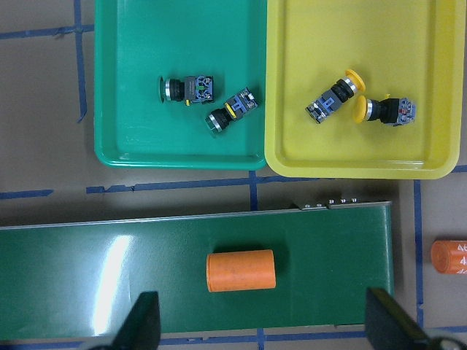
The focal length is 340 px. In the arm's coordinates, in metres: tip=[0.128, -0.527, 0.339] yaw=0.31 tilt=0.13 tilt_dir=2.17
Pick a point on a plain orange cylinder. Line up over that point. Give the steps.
Plain orange cylinder: at (237, 270)
Spot straight below the gripper: (253, 223)
Offset right in the picture: about -0.020 m
Offset up in the picture: about -0.053 m
Picture right, in the arm's axes = (cos(yaw), sin(yaw)) = (cos(0.31), sin(0.31)) = (0.952, 0.305)
Picture up, in the arm's axes = (-sin(yaw), cos(yaw)) = (-0.305, 0.952)
Move = offset right * picture right + offset up * picture up = -0.020 * (0.952, 0.305) + (-0.053) * (-0.305, 0.952) = (-0.003, -0.057) m
Goal = tip + move = (0.128, -0.527) + (-0.003, -0.057) = (0.125, -0.584) m
Distance to move = sqrt((-0.003)^2 + (-0.057)^2) = 0.057 m
Lined up before moving (within 0.02 m)? 0.057 >= 0.02, so no
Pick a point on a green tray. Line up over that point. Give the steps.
Green tray: at (148, 40)
Spot straight below the gripper: (253, 223)
Offset right in the picture: about -0.147 m
Offset up in the picture: about 0.260 m
Picture right, in the arm's axes = (cos(yaw), sin(yaw)) = (cos(0.31), sin(0.31)) = (0.952, 0.305)
Picture up, in the arm's axes = (-sin(yaw), cos(yaw)) = (-0.305, 0.952)
Move = offset right * picture right + offset up * picture up = -0.147 * (0.952, 0.305) + 0.260 * (-0.305, 0.952) = (-0.219, 0.203) m
Goal = tip + move = (0.128, -0.527) + (-0.219, 0.203) = (-0.091, -0.324) m
Distance to move = sqrt((-0.219)^2 + 0.203^2) = 0.299 m
Lined up before moving (within 0.02 m)? 0.299 >= 0.02, so no
